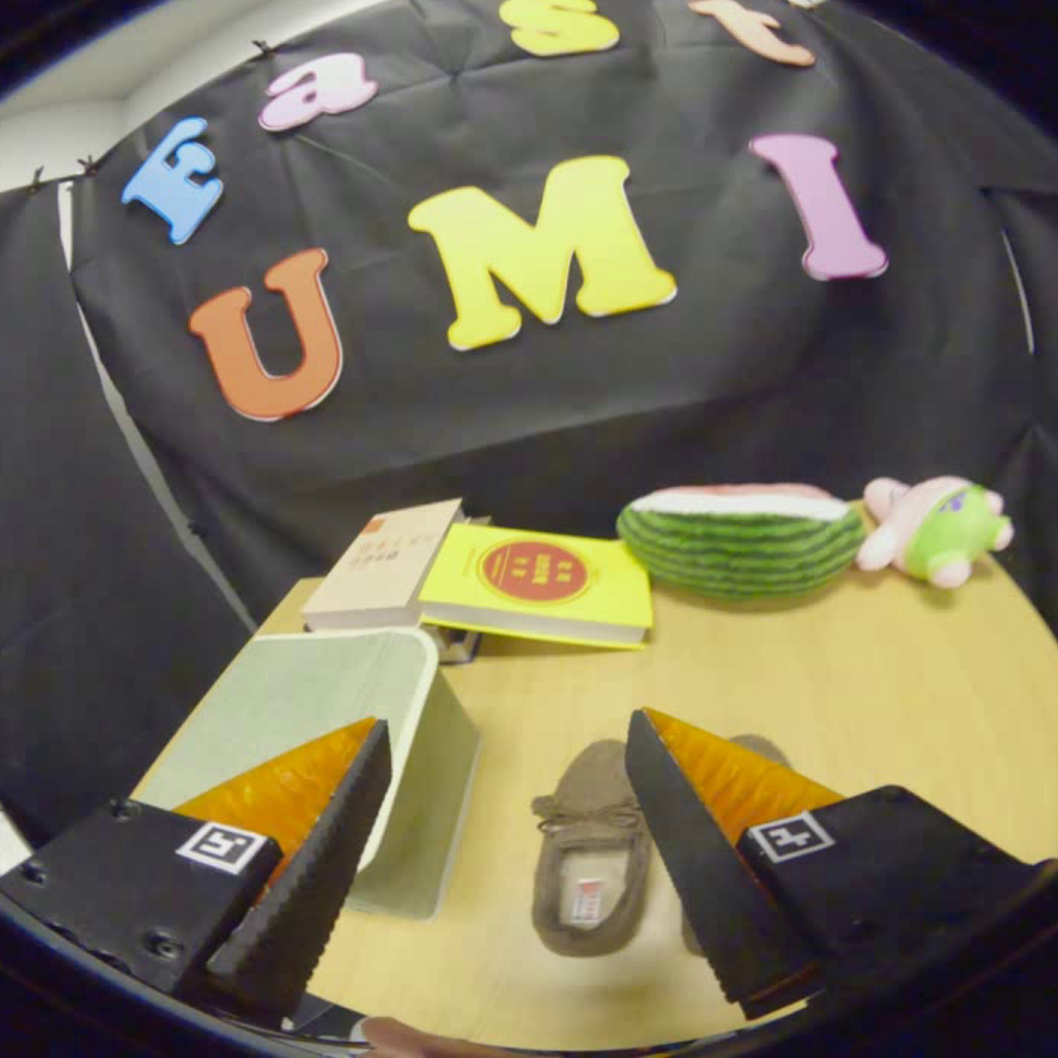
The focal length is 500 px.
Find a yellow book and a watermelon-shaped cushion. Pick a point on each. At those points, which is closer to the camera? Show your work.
Yellow book: at (543, 585), depth ≈ 58.7 cm
Watermelon-shaped cushion: at (725, 540), depth ≈ 50.3 cm
Compare the depths: 50.3 < 58.7
Closer: watermelon-shaped cushion
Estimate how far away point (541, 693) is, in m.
0.525
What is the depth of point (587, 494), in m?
0.811
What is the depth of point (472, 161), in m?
0.587
